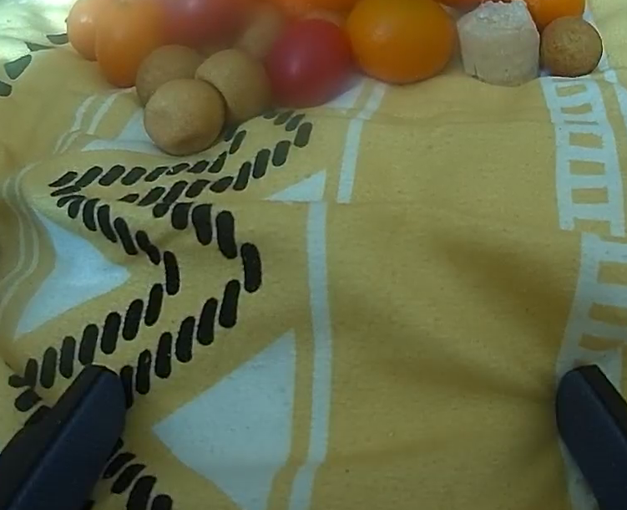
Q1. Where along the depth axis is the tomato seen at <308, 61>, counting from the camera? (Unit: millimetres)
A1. Seen from the camera, the tomato seen at <308, 61> lies at a depth of 156 mm.

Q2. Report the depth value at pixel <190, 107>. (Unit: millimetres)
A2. The distance between the camera and pixel <190, 107> comes out to 150 mm.

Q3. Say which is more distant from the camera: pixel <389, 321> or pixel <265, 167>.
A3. Between pixel <389, 321> and pixel <265, 167>, the object deeper in the scene is pixel <265, 167>.

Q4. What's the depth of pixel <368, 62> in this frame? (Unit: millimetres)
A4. Pixel <368, 62> appears at a camera distance of 160 mm.

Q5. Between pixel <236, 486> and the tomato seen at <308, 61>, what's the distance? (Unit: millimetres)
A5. The Euclidean distance from pixel <236, 486> to the tomato seen at <308, 61> measures 125 mm.

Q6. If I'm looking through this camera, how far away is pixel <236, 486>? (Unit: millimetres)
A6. Relative to the camera, pixel <236, 486> sits at a depth of 90 mm.

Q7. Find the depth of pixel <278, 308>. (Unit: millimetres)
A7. In camera coordinates, pixel <278, 308> has a depth of 105 mm.

